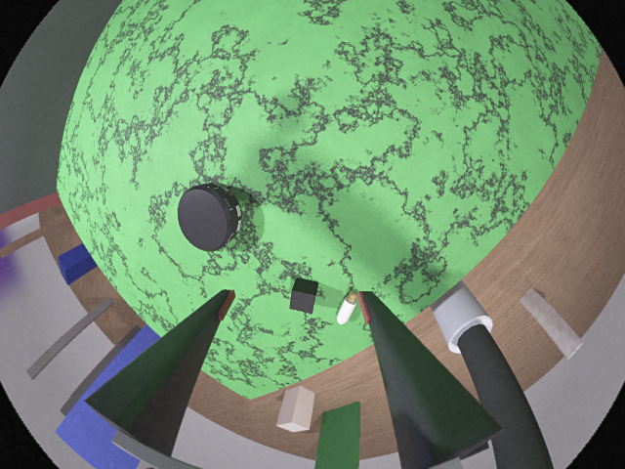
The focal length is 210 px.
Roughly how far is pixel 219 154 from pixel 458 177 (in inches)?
11.59

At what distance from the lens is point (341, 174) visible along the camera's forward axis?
9.06 inches

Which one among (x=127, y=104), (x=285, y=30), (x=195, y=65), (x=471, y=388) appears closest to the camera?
(x=285, y=30)

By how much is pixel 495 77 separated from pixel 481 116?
72 mm

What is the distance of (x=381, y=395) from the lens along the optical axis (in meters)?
1.585

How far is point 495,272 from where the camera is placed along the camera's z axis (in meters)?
1.032

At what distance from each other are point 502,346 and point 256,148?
239.2cm

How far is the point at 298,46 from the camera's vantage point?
18.1 cm

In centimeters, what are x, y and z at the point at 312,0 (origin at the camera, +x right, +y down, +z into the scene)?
(-0.1, -29.1, 15.2)

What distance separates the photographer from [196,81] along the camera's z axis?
20.6 centimetres

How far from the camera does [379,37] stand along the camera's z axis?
0.165 meters

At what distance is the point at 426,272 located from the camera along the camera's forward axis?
25.6 cm

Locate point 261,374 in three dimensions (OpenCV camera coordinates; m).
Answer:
(-0.111, 0.302, 0.386)

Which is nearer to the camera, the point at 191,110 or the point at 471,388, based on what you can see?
the point at 191,110

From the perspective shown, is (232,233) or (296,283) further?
(296,283)

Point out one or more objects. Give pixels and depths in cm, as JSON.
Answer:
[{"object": "cube", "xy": [304, 295], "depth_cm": 25.5}, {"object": "can", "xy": [209, 216], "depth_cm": 23.1}, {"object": "plug", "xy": [347, 307], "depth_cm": 27.0}]

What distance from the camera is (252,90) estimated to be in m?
0.207

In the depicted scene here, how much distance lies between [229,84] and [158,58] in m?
0.166
